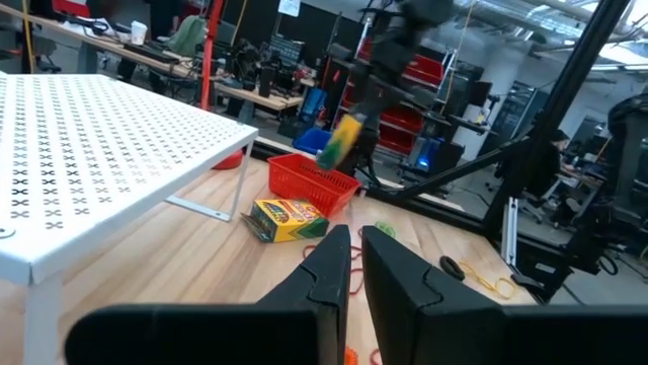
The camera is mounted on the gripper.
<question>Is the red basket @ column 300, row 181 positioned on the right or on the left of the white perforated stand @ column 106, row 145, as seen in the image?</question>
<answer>right</answer>
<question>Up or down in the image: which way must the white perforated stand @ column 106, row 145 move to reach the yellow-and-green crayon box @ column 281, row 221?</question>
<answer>down</answer>
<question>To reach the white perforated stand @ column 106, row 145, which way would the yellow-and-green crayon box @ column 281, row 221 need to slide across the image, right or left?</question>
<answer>left</answer>
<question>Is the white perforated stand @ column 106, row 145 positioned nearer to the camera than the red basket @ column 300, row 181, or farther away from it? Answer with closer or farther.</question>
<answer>closer</answer>
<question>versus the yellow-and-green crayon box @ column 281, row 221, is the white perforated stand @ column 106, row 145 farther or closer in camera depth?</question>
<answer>closer</answer>
